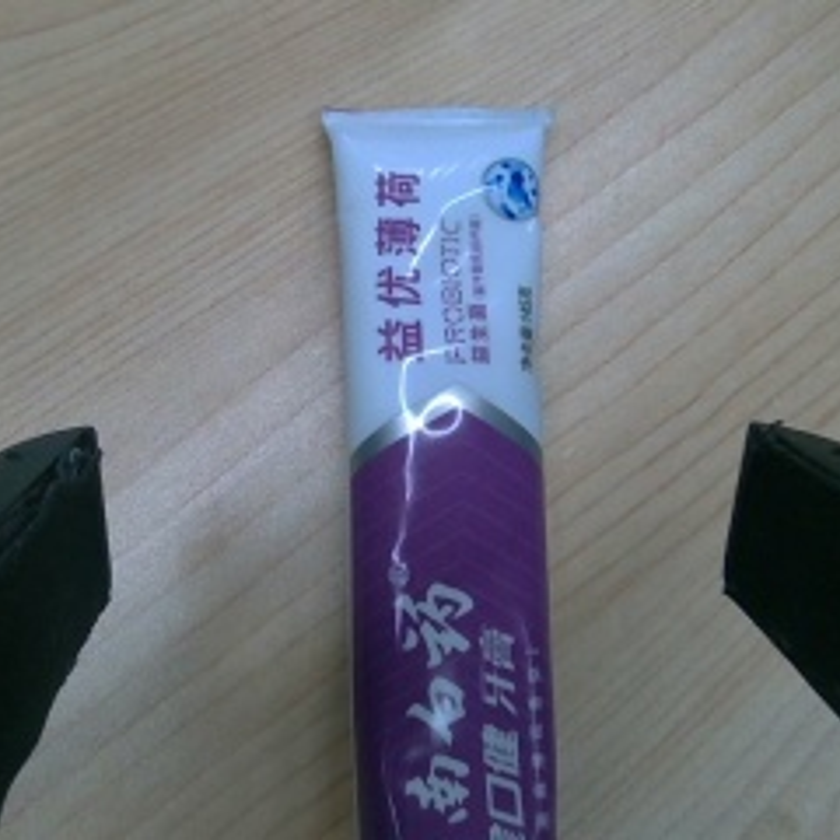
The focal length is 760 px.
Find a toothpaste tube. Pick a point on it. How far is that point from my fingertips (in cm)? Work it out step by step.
Where the fingertips would meet: at (401, 470), depth ≈ 11.4 cm
Toothpaste tube: at (435, 166), depth ≈ 14.5 cm
Forward = object depth - fingertip depth = 14.5 - 11.4 = 3.1 cm
Right of the fingertips ≈ 0.9 cm
Down from the fingertips ≈ -5.6 cm
Straight-line distance = √(forward² + right² + down²) = √(3.1² + 0.9² + (-5.6)²) = 6.5 cm
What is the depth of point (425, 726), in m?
0.121
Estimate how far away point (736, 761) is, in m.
0.140
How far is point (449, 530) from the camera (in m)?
0.127
